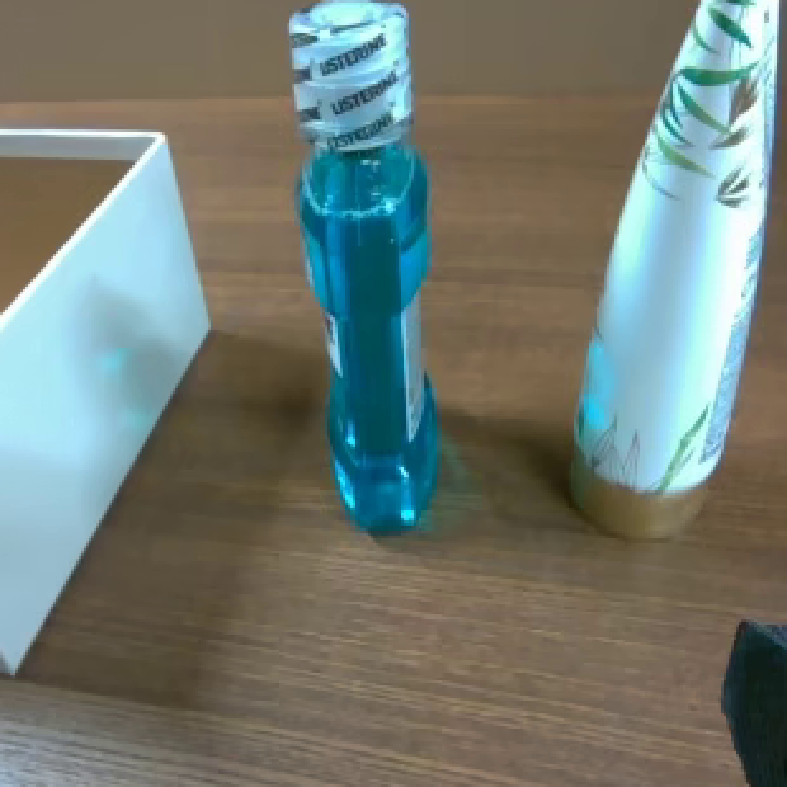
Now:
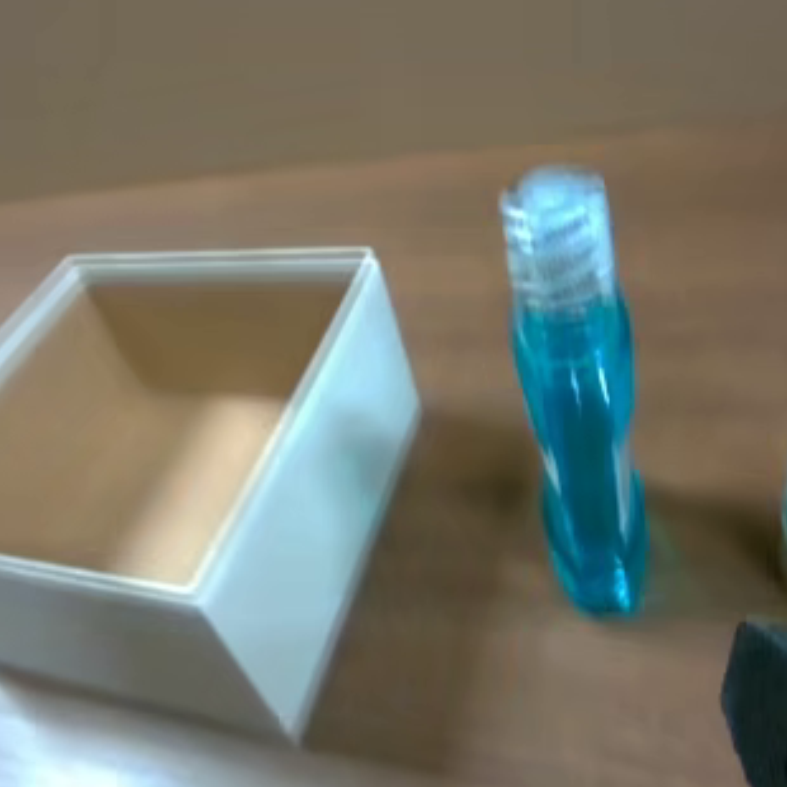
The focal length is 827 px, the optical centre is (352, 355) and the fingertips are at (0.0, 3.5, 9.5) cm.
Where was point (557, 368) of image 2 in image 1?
[343, 218]
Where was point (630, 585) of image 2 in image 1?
[415, 495]
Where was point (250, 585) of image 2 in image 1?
out of view
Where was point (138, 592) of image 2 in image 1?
out of view
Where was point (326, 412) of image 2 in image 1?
[88, 290]
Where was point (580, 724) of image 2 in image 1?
[350, 646]
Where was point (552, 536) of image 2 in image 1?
[334, 443]
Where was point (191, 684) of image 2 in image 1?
out of view
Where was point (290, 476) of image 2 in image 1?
[29, 346]
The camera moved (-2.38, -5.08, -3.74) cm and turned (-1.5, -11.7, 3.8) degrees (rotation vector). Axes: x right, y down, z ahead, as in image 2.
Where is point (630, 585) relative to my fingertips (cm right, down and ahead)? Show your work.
Same point in image 1: (415, 495)
Lens distortion: small
With the camera's turn undone = (415, 495) rotated by (1.5, 11.7, -3.8) degrees = (598, 467)
Parallax in y = 467 - 585 = -118 px
Pixels from centre = 467 - 355 = 112 px
Depth = (focal length · move down - pixels from centre · move ahead) / parallax = (827 · (-5.08) - 112 · (-3.74)) / (-118) = (-4201.16 - (-418.88)) / (-118) = -3782.28 / (-118) = 32.1 cm
Right of the camera = (x - centre x) · depth / focal length = (630 - 352) · 32.1 / 827 = 10.8 cm
Down from the camera = (y - centre y) · depth / focal length = (585 - 355) · 32.1 / 827 = 8.9 cm
From the fingertips = (right, down, depth) - fingertips = (10.8, 8.9, 32.1) - (0.0, 3.5, 9.5) = (10.8, 5.4, 22.6) cm
Would closing now pinch that exact spot? no
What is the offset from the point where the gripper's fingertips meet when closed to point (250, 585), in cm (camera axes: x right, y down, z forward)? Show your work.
Same point in image 1: out of view, so can't triangulate
Depth ≈ 28.5 cm
Right of the camera = (x - centre x) · depth / focal length = (250 - 352) · 28.5 / 827 = -3.5 cm
Down from the camera = (y - centre y) · depth / focal length = (585 - 355) · 28.5 / 827 = 7.9 cm
From the fingertips = (right, down, depth) - fingertips = (-3.5, 7.9, 28.5) - (0.0, 3.5, 9.5) = (-3.5, 4.4, 19.0) cm
Would closing now pinch that exact spot? no
